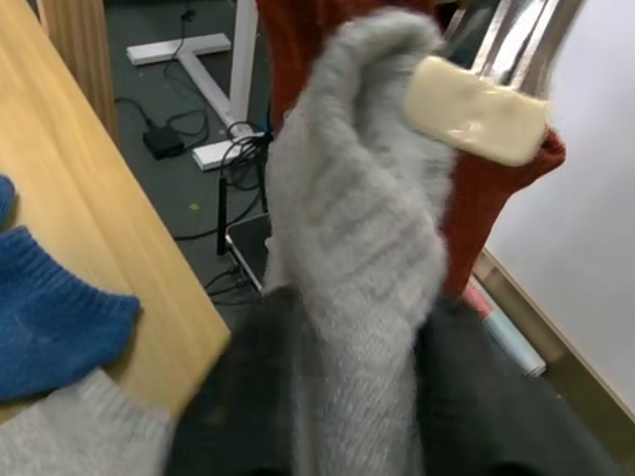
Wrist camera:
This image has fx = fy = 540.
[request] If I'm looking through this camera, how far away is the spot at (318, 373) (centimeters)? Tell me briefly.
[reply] Looking through the camera, the spot at (318, 373) is about 7.6 centimeters away.
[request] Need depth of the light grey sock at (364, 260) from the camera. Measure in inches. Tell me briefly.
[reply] The range from the camera to the light grey sock at (364, 260) is 3.1 inches.
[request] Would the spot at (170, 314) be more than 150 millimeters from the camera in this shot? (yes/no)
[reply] Yes.
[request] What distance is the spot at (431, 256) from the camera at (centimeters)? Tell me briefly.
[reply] The spot at (431, 256) appears at a camera distance of 7.9 centimeters.
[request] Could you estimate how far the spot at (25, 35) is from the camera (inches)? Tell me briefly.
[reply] Looking through the camera, the spot at (25, 35) is about 15.8 inches away.
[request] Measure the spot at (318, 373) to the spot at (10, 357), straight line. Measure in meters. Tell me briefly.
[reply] The real-world distance between the spot at (318, 373) and the spot at (10, 357) is approximately 0.203 meters.
